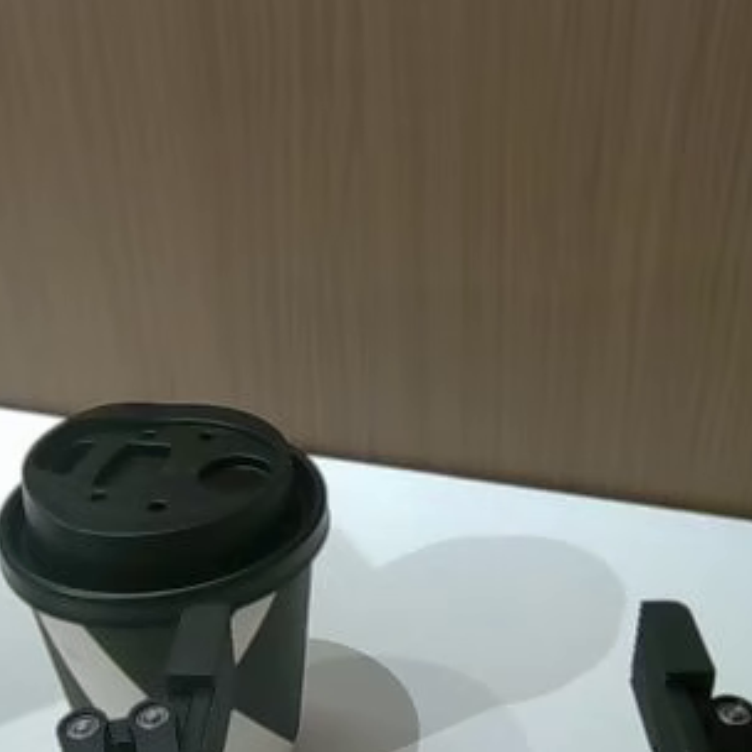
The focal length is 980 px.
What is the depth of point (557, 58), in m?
0.361
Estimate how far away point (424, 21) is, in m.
0.370
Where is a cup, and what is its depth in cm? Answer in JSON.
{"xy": [147, 515], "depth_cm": 24.2}
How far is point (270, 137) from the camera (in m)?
0.412
